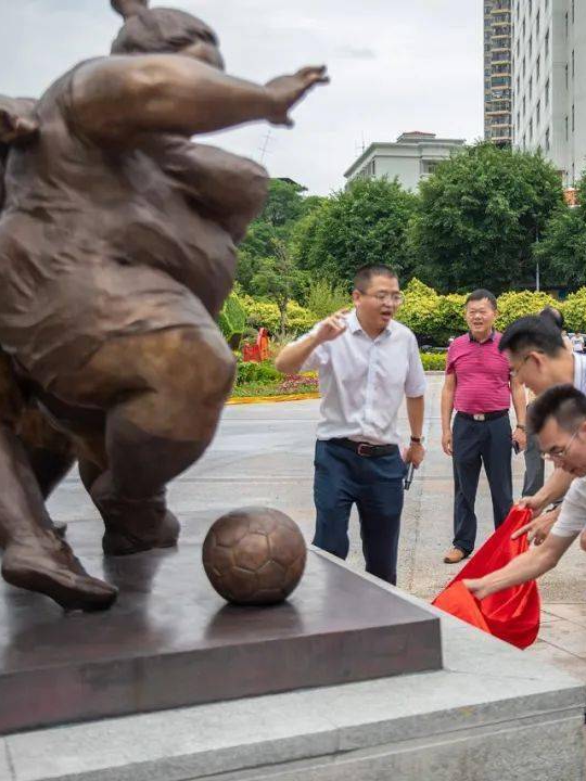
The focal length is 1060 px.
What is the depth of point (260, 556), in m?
3.152
